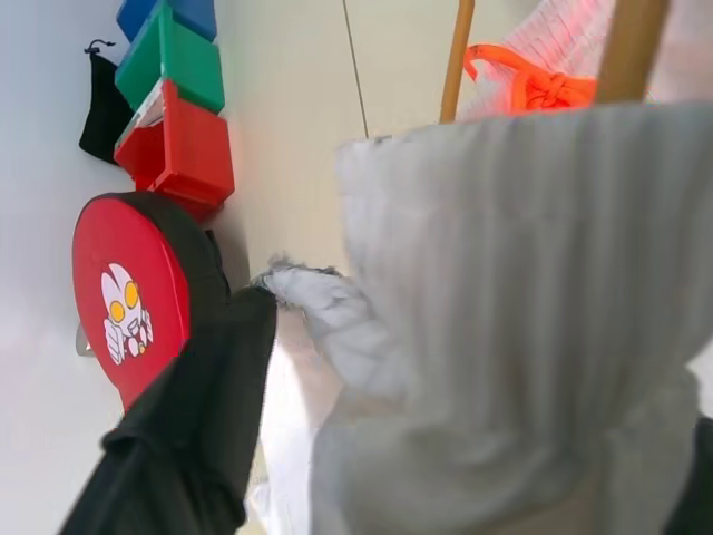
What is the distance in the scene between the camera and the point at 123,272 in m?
0.378

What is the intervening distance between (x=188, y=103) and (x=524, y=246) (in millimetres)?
459

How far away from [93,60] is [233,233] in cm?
37.3

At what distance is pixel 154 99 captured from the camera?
1.487 feet

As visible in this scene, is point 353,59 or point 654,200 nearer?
point 654,200

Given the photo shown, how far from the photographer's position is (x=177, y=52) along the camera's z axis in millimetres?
475

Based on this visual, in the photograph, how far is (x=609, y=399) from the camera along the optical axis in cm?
8.1

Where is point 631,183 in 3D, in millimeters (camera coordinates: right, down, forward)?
(53, -17, 85)

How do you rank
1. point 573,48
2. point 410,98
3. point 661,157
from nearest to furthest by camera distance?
point 661,157 < point 573,48 < point 410,98

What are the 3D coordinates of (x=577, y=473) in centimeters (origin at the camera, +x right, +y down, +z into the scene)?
(3.7, 3.4, 7.4)

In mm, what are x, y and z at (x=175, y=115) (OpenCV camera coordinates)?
(-181, -153, 432)

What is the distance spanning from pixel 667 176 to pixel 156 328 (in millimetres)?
361

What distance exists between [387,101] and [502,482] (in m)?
0.304

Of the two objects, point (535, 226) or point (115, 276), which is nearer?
point (535, 226)

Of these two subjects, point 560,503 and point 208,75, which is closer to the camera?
point 560,503

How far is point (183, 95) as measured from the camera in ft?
1.553

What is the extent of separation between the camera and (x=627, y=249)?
8.5 centimetres

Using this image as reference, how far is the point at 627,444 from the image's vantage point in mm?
74

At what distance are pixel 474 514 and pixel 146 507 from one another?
0.050 m

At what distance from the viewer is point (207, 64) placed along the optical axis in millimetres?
511

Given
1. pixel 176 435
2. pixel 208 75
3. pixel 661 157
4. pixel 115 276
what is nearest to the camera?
pixel 176 435

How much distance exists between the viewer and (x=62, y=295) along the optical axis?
0.500 meters
